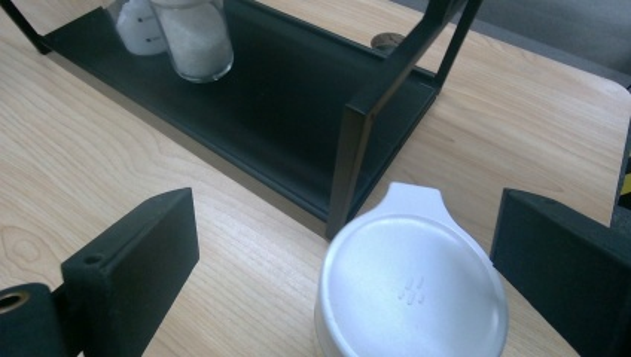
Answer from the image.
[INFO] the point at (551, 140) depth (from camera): 0.297 m
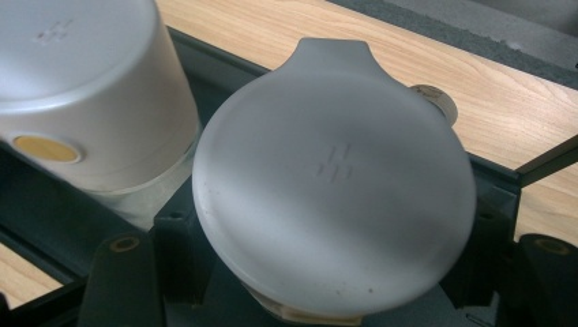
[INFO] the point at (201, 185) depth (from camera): 0.066 m
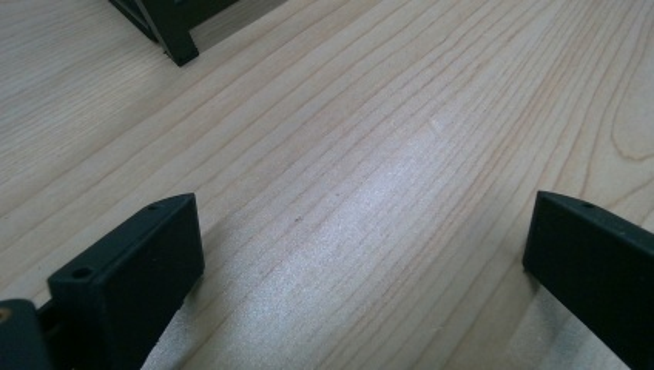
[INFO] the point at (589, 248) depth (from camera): 0.082 m
